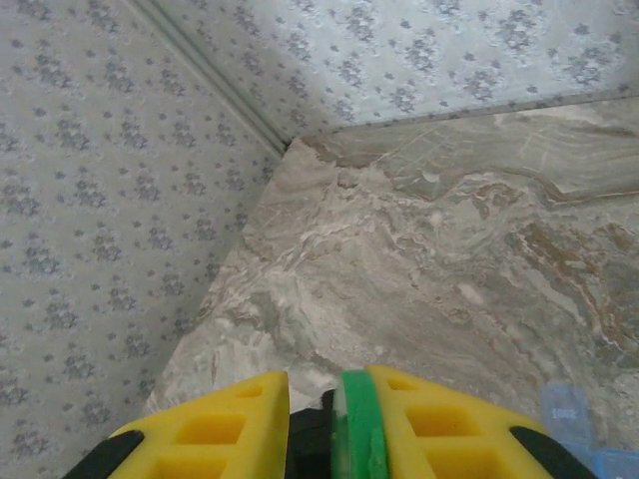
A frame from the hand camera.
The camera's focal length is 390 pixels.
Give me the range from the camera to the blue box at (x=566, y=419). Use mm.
278 millimetres
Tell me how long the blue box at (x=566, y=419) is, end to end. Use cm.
4.3 centimetres
